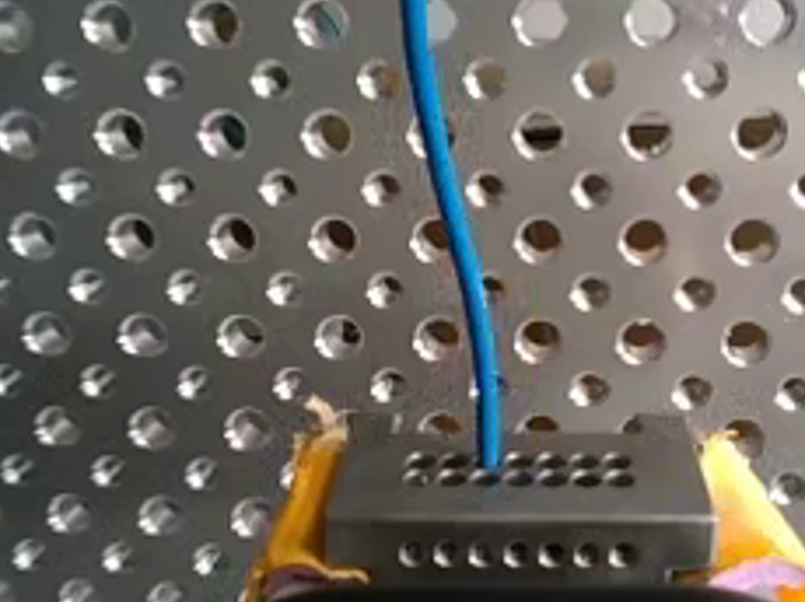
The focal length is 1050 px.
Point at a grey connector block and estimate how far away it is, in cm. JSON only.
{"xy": [593, 509], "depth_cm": 11.4}
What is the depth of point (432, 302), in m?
0.21
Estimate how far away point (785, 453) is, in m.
0.21
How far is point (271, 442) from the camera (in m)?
0.22
